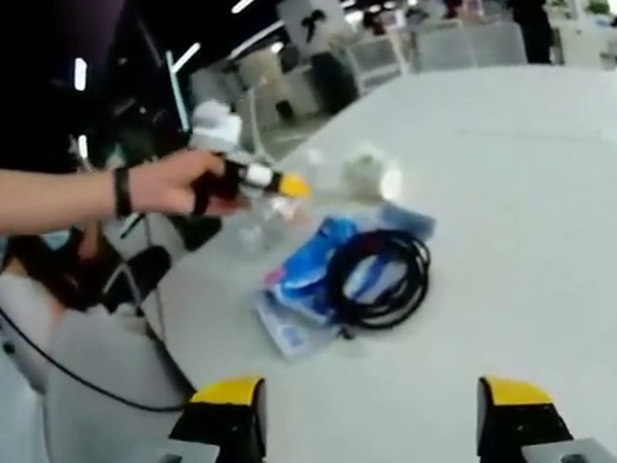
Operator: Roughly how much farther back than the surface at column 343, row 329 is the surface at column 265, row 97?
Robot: 4.13 m, approximately.
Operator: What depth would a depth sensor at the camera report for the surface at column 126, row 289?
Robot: Roughly 1.29 m.
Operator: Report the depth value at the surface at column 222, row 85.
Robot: Around 4.51 m.
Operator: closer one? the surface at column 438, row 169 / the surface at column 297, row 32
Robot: The surface at column 438, row 169 is in front.
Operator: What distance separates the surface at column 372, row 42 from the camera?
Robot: Around 2.17 m.
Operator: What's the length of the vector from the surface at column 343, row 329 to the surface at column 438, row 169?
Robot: Looks like 0.28 m.
